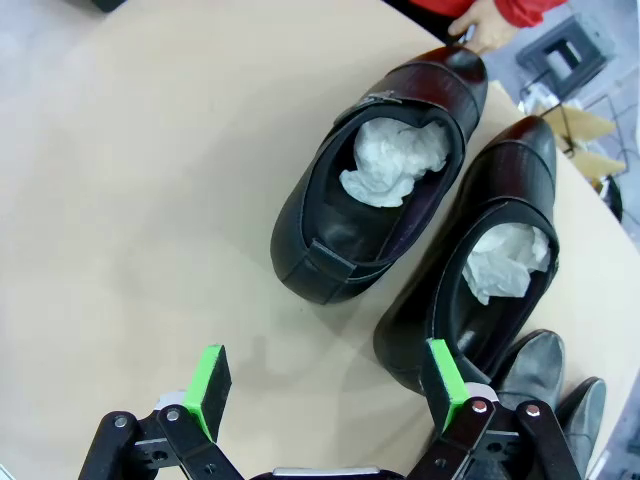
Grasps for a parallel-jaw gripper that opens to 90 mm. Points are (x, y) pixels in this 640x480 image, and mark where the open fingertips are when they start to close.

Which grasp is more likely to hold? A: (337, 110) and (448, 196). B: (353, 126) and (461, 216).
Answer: A

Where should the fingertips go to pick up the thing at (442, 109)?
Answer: [[342, 105], [455, 186]]

